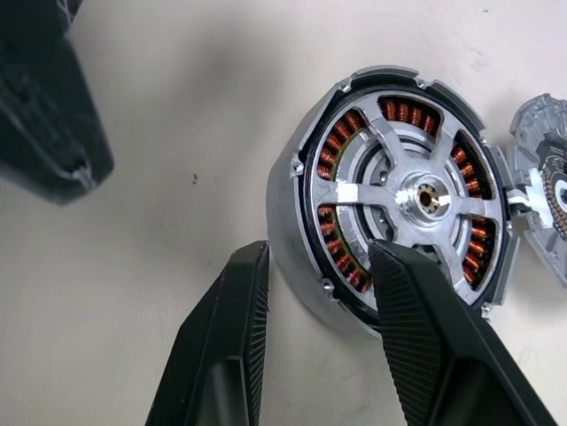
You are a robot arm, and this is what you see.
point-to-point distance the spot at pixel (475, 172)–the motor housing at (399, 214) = 1.9in
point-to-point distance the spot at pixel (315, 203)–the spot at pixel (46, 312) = 3.2in
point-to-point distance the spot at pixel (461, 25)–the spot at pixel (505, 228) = 4.7in
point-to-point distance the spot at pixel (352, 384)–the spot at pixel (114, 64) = 5.3in
